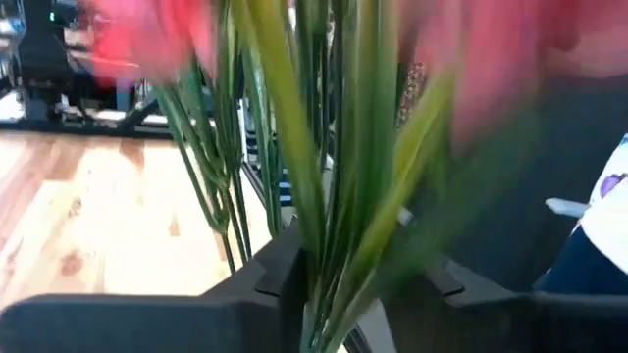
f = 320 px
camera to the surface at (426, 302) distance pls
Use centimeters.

7 centimeters

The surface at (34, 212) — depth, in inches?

16 inches

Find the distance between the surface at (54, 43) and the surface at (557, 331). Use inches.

31 inches

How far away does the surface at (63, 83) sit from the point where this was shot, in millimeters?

599 millimeters

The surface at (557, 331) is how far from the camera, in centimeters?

4 centimeters

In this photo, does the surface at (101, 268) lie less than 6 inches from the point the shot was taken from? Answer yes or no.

no

